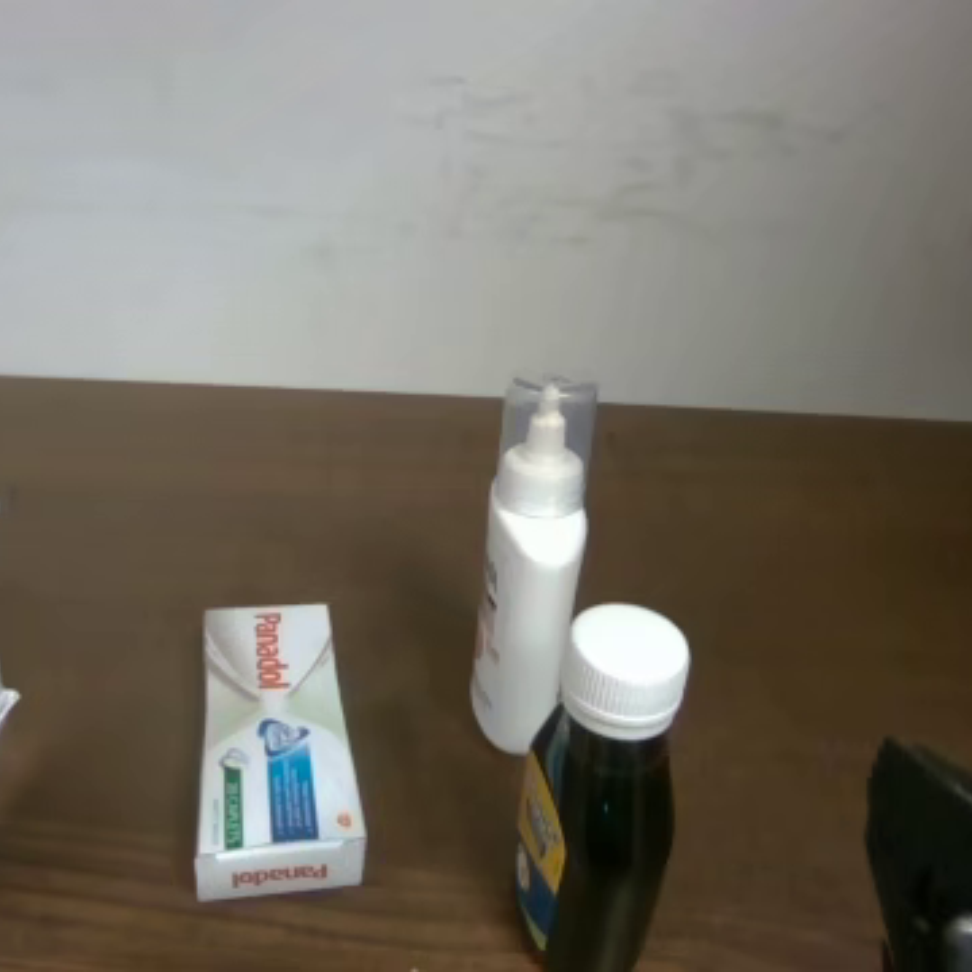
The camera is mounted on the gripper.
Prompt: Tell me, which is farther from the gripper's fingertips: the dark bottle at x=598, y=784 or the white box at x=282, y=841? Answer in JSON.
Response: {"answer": "white box"}

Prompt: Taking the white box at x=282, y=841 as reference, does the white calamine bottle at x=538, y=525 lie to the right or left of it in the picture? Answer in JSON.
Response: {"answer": "right"}

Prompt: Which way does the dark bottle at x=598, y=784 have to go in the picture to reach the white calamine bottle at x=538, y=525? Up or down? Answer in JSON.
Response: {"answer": "up"}

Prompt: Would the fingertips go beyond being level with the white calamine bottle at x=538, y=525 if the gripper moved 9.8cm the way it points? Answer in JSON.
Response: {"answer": false}

